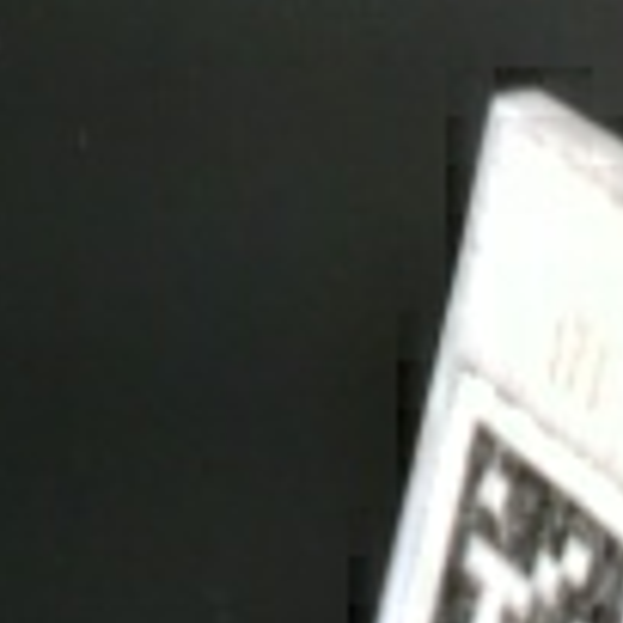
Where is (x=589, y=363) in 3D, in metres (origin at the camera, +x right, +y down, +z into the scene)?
(0.032, 0.003, 0.113)

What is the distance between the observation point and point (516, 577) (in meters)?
0.118

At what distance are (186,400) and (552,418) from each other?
2.84 inches

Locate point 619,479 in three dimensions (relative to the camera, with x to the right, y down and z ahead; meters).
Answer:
(0.035, 0.011, 0.113)

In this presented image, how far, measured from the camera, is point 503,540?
119 mm

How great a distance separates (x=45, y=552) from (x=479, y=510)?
93 millimetres

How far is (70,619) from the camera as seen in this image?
7.05 inches

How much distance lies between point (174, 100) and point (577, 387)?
0.255 feet

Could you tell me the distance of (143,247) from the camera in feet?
0.551

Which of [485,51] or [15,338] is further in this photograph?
[15,338]

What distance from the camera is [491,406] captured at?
118 millimetres

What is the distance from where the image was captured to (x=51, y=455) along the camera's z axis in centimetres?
17.8

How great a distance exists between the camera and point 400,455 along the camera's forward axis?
0.154 metres

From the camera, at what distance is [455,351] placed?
4.67 inches

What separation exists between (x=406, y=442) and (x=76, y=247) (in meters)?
0.063

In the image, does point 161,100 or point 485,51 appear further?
point 161,100

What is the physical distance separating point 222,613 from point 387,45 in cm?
6.2

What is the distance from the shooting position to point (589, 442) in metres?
0.114

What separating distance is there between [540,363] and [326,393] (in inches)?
1.94

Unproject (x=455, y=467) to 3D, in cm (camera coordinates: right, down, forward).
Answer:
(1.7, 1.1, 12.0)

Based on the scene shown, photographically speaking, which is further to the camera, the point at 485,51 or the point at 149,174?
the point at 149,174
